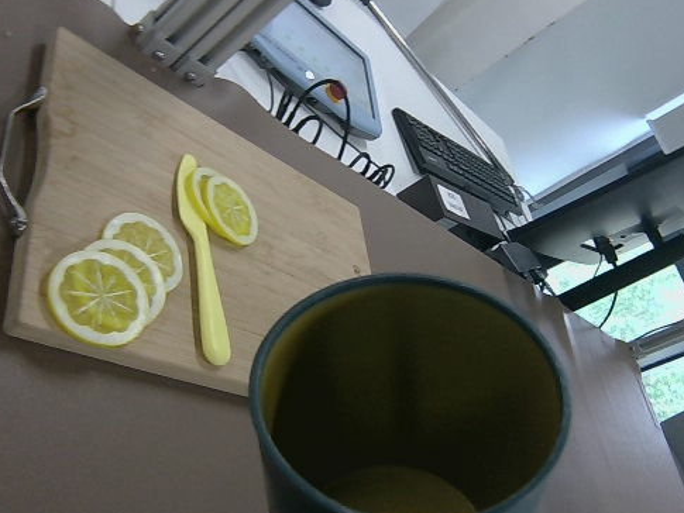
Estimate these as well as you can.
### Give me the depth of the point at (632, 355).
139.7cm

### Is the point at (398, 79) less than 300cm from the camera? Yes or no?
yes

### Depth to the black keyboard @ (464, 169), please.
134.0cm

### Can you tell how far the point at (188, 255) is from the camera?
45.9cm

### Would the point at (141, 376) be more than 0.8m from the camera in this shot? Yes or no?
no

